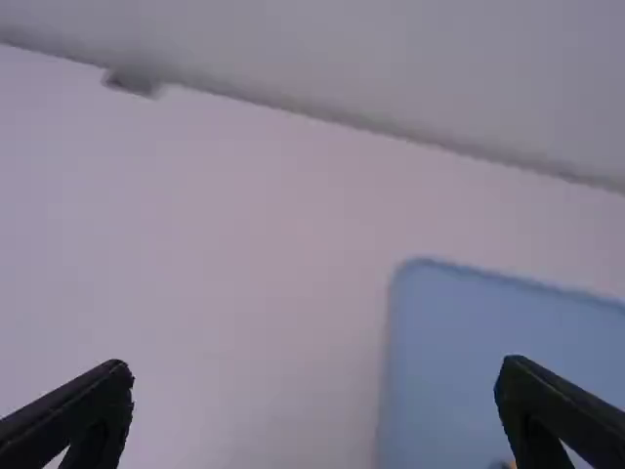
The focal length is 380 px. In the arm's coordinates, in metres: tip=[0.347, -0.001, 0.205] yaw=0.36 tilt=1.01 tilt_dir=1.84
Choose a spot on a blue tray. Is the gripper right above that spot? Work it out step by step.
Blue tray: pixel (449, 362)
Going straight down, the gripper lands at: (273, 442)
Gap right in the image ≈ 0.158 m
Gap up in the image ≈ 0.067 m
Image right, in the arm's axes = (cos(yaw), sin(yaw)) = (cos(0.36), sin(0.36)) = (0.936, 0.352)
Image up, in the arm's axes = (-sin(yaw), cos(yaw)) = (-0.352, 0.936)
Move = gap right · image right + gap up · image up = 0.158 · (0.936, 0.352) + 0.067 · (-0.352, 0.936) = (0.124, 0.118) m
Target = tip + move = (0.347, -0.001) + (0.124, 0.118) = (0.471, 0.117) m
Length of the move = √(0.124² + 0.118²) = 0.171 m
Lined up (within 0.02 m)? 0.171 ≥ 0.02, so no
